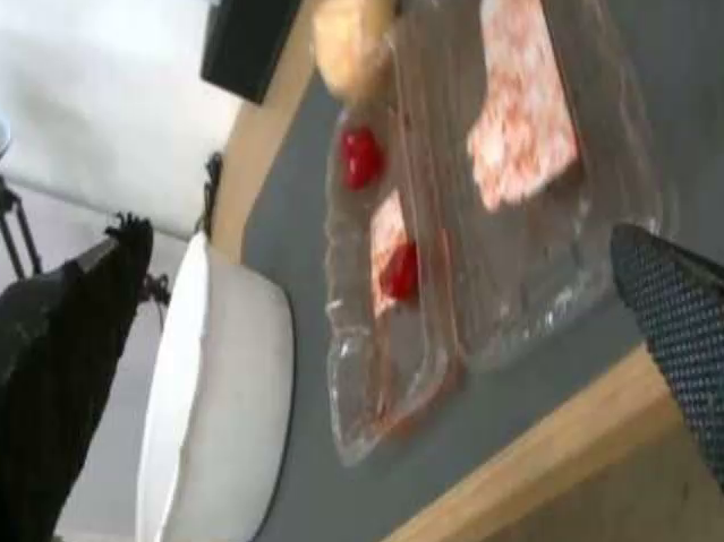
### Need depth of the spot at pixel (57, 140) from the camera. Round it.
96 cm.

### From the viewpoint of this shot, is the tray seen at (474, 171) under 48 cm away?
Yes.

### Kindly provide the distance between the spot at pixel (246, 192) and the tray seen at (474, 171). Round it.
55 cm.

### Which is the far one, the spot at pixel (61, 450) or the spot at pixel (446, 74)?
The spot at pixel (446, 74).

